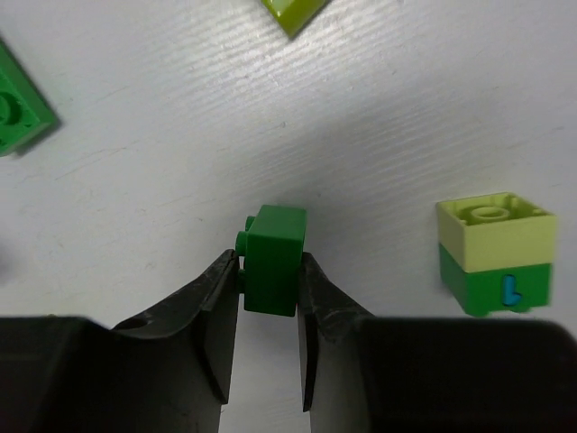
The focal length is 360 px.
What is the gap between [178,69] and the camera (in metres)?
0.148

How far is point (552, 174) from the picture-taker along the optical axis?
149 mm

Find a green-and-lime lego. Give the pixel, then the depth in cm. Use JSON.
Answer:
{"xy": [496, 255], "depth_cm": 13.1}

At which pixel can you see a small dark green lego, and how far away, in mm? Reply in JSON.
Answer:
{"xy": [273, 260], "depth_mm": 124}

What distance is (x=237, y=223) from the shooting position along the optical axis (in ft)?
0.557

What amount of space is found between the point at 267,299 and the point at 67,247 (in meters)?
0.120

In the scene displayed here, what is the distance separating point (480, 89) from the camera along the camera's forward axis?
14.1cm

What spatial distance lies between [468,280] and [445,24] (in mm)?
98

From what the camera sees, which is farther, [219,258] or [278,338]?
[278,338]

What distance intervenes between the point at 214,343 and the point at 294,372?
0.124 meters

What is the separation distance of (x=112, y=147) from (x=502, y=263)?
17.2 centimetres

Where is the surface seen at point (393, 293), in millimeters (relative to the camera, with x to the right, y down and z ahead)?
(55, 37, 175)

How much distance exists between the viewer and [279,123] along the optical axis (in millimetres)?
152

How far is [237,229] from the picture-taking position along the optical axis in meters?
0.171

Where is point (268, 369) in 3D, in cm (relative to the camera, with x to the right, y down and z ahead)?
(-0.8, 8.4, 19.8)

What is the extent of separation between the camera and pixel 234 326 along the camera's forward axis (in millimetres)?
124

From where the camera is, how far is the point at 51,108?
6.24 inches

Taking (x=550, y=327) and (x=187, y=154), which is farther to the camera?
(x=187, y=154)

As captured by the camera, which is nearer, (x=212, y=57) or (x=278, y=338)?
(x=212, y=57)
